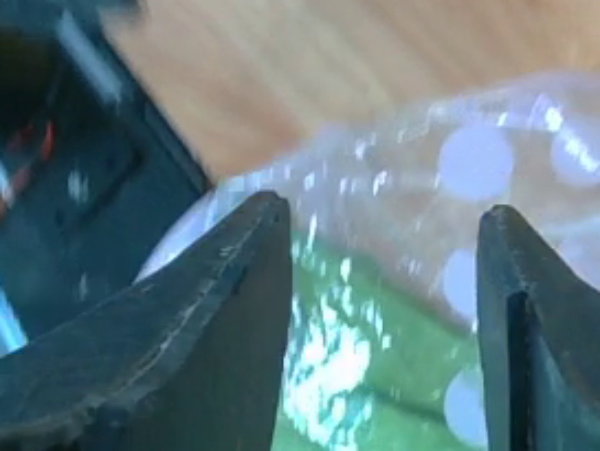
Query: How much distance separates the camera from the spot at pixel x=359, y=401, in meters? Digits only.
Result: 0.328
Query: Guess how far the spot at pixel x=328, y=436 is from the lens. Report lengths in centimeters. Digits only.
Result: 33.0
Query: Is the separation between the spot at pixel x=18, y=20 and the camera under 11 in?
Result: yes
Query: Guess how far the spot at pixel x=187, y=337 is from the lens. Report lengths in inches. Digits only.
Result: 3.8
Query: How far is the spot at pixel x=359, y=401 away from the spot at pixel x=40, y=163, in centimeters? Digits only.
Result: 29.2
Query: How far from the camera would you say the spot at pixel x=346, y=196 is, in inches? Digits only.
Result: 13.7
